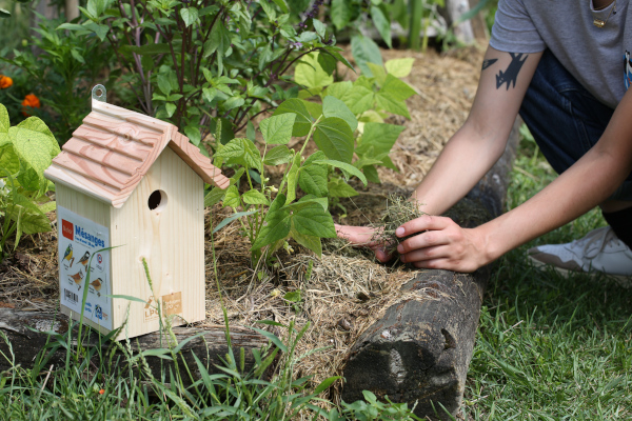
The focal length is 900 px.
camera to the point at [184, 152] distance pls 98.2 centimeters
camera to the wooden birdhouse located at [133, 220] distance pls 98.1 centimeters
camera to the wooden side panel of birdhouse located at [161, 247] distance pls 101.5 centimeters
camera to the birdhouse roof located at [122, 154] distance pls 97.3 centimeters
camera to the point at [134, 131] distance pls 98.9 centimeters
